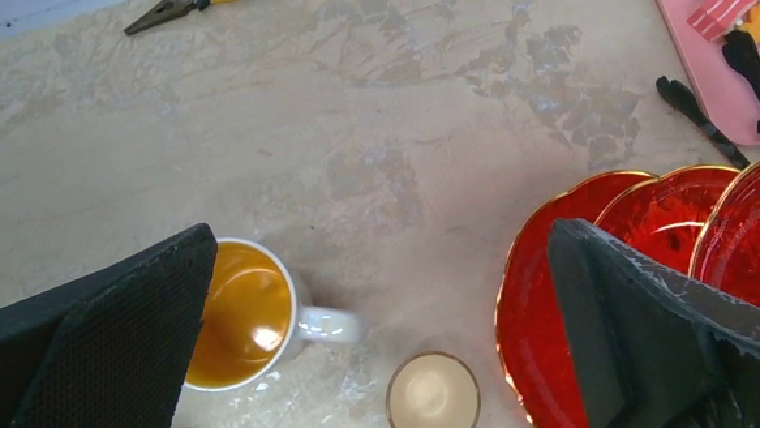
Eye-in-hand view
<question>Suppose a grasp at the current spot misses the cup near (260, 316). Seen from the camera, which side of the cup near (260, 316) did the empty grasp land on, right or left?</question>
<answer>right</answer>
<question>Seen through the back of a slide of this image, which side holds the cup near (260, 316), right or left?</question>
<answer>right</answer>
